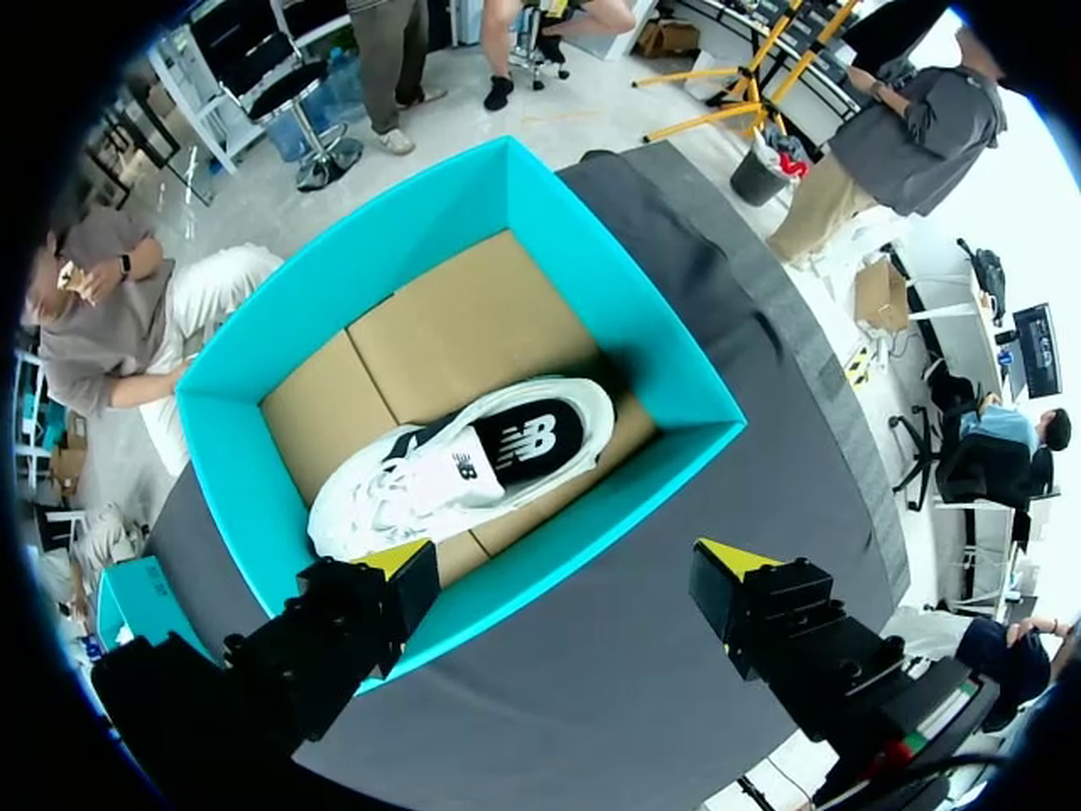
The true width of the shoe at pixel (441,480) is 76 mm.
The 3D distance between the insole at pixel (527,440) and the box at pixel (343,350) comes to 221 mm.
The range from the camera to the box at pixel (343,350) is 314 mm.
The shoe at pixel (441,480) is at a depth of 230 mm.
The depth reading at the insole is 291 mm.
